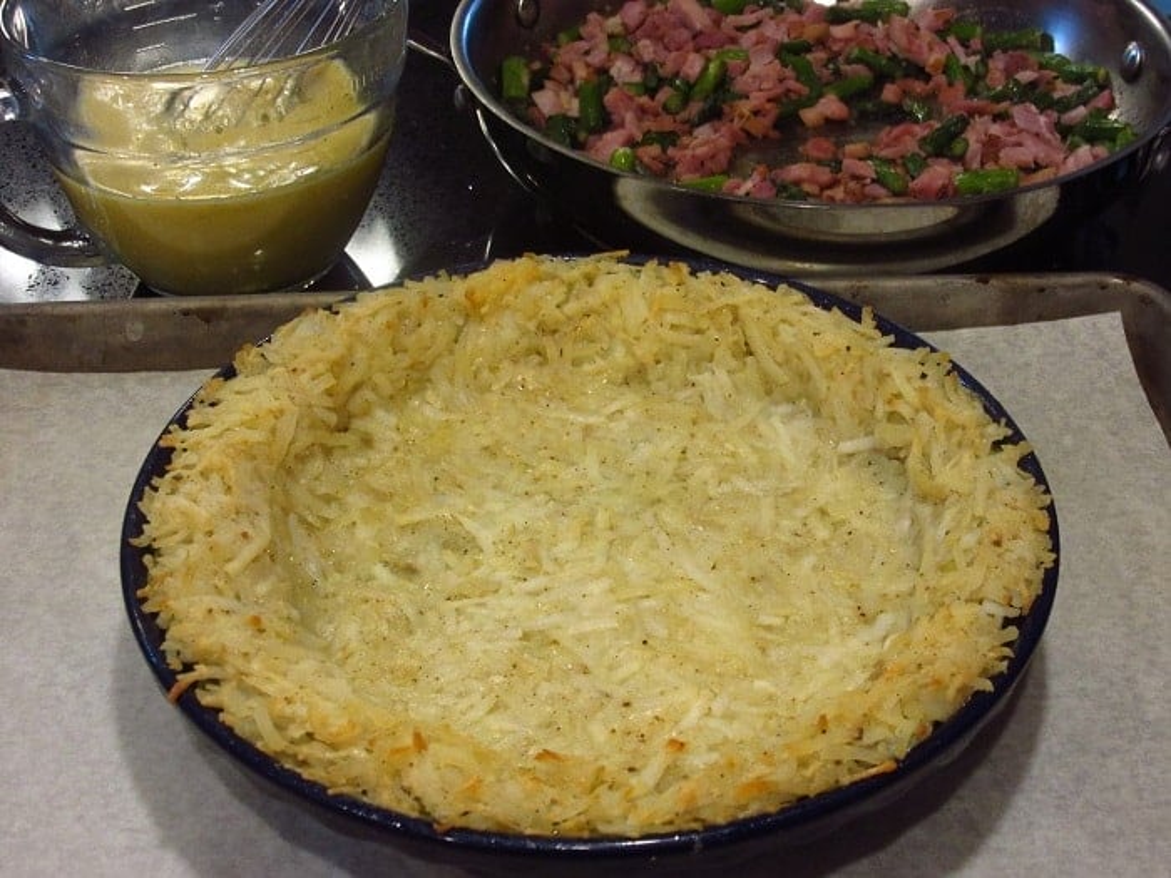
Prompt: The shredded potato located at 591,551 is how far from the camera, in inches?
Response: 19.4 inches

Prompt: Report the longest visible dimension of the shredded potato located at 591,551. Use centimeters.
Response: 23.5 centimeters

